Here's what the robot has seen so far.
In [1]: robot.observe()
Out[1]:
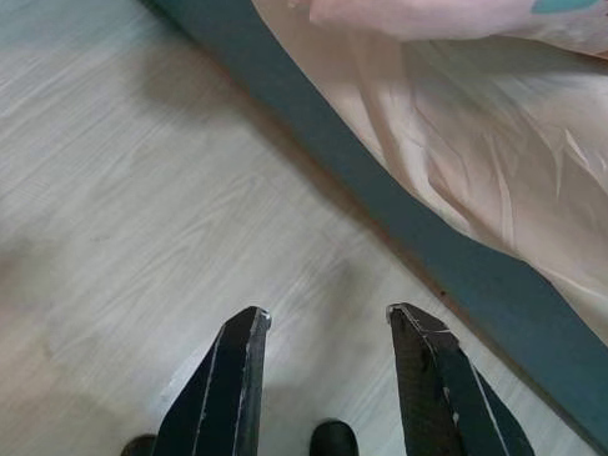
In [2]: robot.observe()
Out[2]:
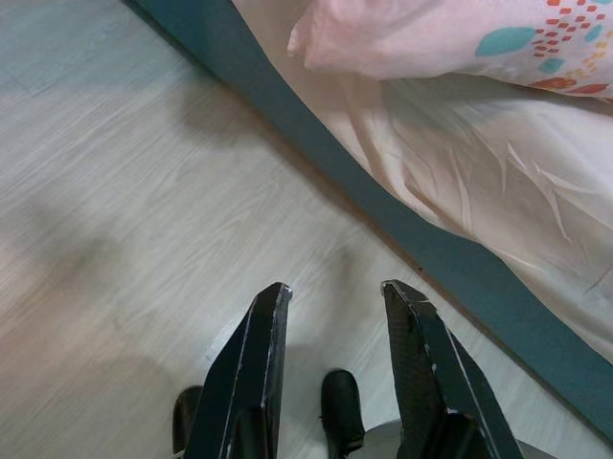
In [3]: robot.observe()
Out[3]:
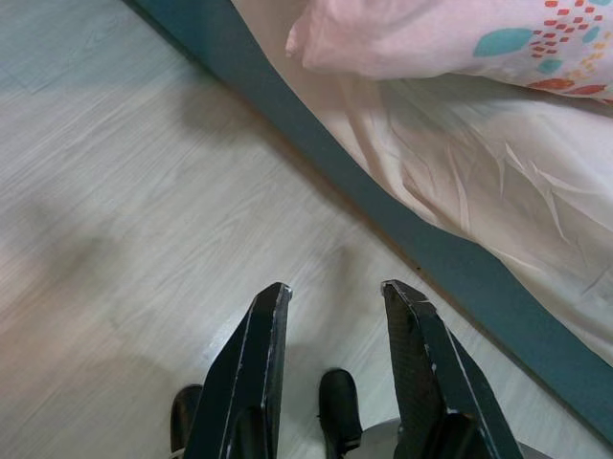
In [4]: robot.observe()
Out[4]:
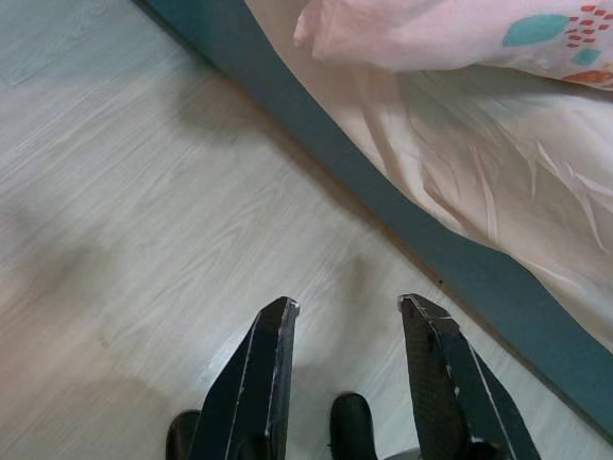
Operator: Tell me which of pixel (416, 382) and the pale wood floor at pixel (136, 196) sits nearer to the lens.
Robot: Pixel (416, 382)
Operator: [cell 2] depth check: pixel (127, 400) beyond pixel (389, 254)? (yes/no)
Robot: No
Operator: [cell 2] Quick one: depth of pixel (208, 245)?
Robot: ~685 mm
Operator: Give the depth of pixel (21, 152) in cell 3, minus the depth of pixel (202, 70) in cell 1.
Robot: -132 mm
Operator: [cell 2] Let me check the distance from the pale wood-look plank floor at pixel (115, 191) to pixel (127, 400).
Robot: ~341 mm
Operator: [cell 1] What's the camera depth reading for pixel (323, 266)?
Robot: ~749 mm
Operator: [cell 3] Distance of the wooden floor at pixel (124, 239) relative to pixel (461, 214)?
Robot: ~533 mm
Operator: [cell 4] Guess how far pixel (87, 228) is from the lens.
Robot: ~653 mm
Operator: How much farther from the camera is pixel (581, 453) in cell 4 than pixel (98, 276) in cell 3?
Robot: 188 mm
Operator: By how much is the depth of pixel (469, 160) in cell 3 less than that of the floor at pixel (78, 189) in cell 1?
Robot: 199 mm
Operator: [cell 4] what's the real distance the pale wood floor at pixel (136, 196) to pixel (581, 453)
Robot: ~950 mm
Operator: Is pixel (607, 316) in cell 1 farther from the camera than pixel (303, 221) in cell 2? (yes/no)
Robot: No
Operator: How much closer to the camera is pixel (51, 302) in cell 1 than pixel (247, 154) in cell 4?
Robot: 134 mm
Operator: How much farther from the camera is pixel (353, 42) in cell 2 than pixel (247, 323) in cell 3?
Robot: 205 mm
